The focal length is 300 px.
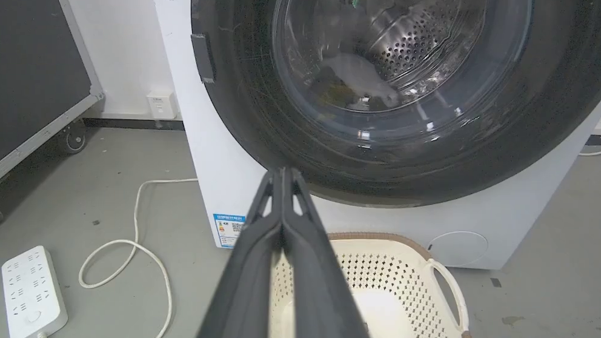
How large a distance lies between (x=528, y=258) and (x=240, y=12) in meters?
0.776

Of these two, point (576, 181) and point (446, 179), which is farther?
point (576, 181)

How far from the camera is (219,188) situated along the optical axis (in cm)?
55.0

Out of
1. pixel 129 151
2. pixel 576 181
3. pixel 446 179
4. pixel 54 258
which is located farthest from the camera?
pixel 129 151

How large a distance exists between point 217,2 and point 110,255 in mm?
650

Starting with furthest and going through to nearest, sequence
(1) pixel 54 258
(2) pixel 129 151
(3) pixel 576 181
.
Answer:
(2) pixel 129 151 → (3) pixel 576 181 → (1) pixel 54 258

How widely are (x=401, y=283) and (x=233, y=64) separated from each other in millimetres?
489

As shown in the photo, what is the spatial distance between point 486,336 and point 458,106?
1.407 ft

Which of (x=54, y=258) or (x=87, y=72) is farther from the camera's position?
(x=87, y=72)

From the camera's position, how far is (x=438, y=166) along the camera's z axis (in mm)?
425

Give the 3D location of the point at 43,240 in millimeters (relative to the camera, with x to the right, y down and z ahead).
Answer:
(-672, 188, 728)

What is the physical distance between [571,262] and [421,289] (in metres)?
0.416

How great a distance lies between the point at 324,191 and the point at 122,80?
0.964 m

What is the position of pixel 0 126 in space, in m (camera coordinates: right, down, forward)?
(-0.783, -0.111, 0.704)

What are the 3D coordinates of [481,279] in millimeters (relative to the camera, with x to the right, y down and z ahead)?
(382, 234, 640)

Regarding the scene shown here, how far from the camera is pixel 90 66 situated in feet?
3.267

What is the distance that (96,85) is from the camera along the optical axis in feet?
3.398

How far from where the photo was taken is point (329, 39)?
40.9 centimetres

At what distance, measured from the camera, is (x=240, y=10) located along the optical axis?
0.343 metres

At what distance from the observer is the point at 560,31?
0.313 m

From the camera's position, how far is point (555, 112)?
35.3 cm

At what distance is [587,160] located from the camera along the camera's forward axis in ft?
3.080

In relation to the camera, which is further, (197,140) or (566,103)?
(197,140)
